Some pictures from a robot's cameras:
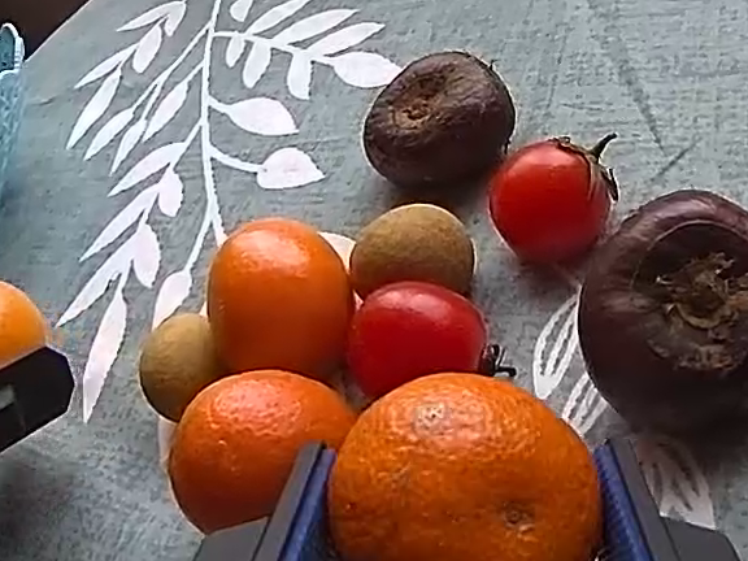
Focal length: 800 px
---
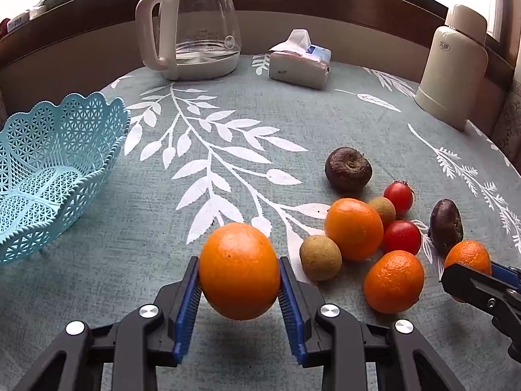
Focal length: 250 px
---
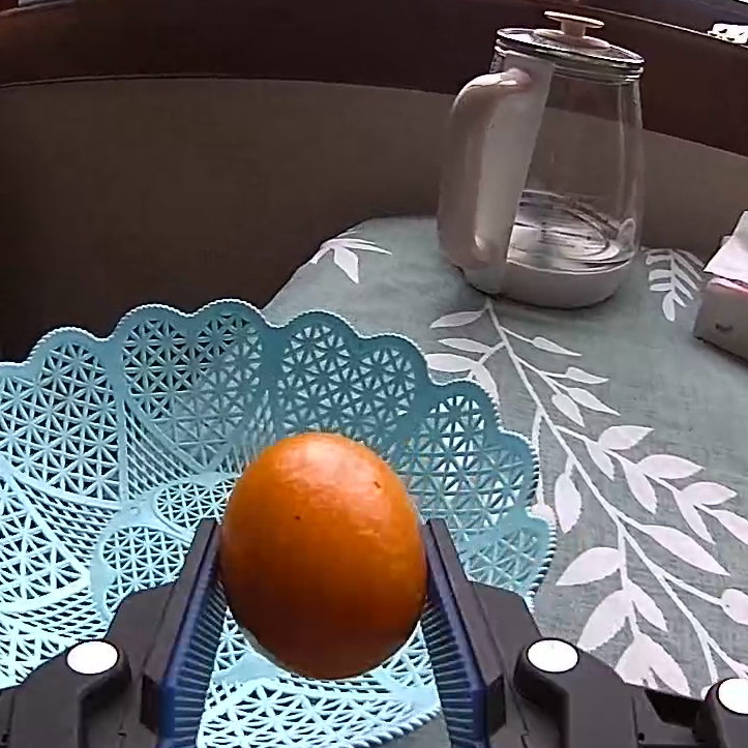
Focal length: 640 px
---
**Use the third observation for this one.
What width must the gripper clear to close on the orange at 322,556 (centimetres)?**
Approximately 3 cm.

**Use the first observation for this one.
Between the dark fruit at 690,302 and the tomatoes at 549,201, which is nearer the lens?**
Going with the dark fruit.

